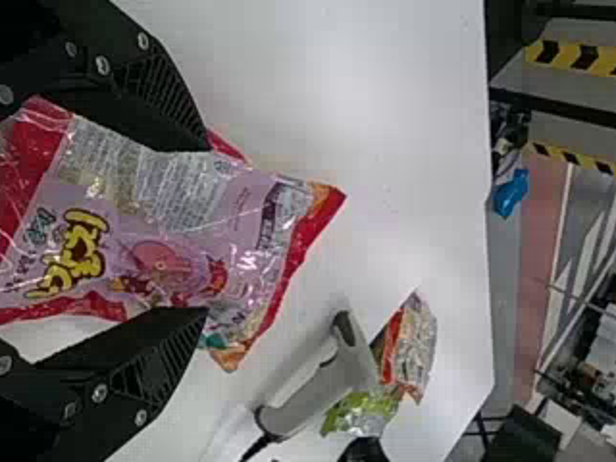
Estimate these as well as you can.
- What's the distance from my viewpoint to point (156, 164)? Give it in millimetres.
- The camera is 262 mm from point (156, 164).
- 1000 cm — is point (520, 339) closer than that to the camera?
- yes
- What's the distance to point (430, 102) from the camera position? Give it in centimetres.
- 46.6 cm or so.
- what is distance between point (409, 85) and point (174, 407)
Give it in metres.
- 0.391 m
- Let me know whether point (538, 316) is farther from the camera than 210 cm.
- yes
